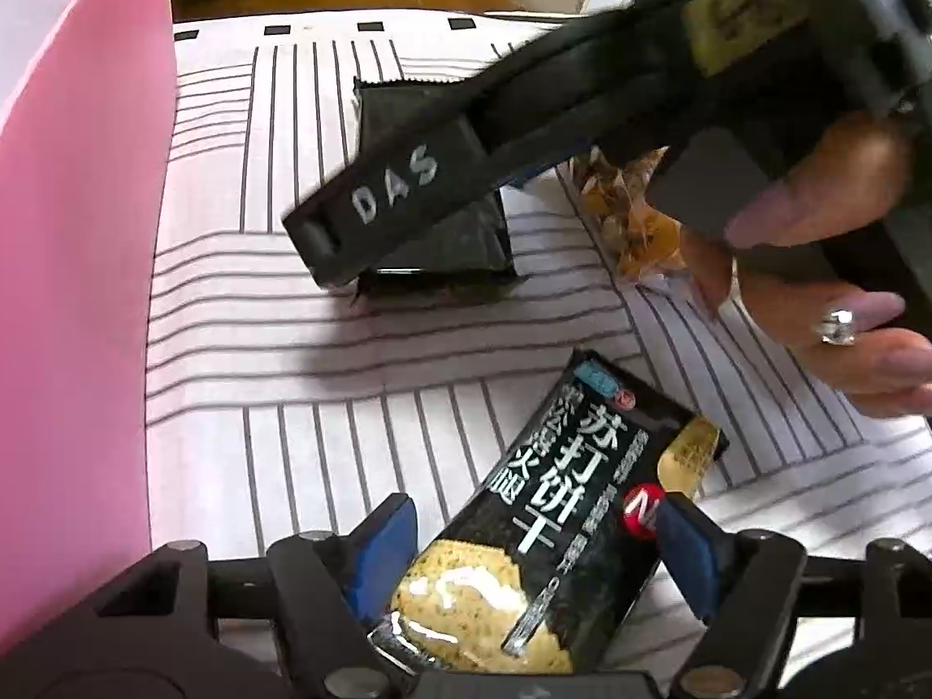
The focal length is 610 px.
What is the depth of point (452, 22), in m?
0.342
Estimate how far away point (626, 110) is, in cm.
10.2
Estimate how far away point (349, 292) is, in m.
0.206
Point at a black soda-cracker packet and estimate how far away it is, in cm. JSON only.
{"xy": [530, 583], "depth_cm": 15.8}
